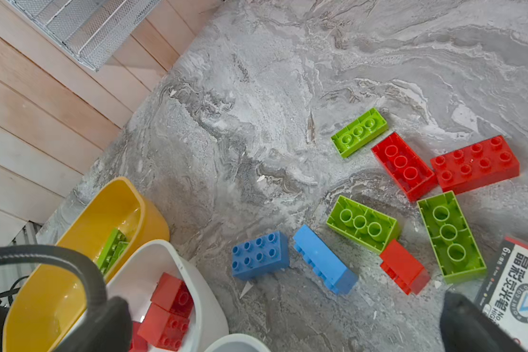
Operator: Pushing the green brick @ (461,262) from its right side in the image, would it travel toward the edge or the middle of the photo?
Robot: the middle
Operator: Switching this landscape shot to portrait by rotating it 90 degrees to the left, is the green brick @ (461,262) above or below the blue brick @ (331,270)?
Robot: above
